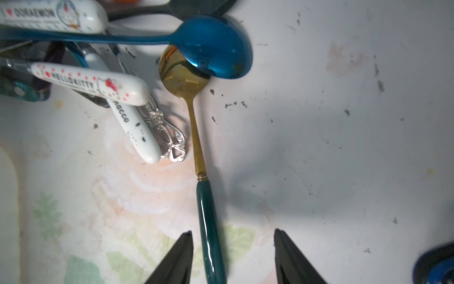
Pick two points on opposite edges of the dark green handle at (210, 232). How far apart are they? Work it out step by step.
Physical size ≈ 1.3 cm
Opposite edges: (200, 234), (217, 231)
Size in pixels = sqrt((217 - 200)^2 + (234 - 231)^2) = 17 px
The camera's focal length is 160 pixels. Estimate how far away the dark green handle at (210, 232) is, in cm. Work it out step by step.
Depth = focal length * physical size / size in pixels = 160 * 1.3 / 17 = 12.2 cm
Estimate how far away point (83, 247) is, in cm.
12.9
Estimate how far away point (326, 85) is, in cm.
12.6
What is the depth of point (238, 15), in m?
0.12
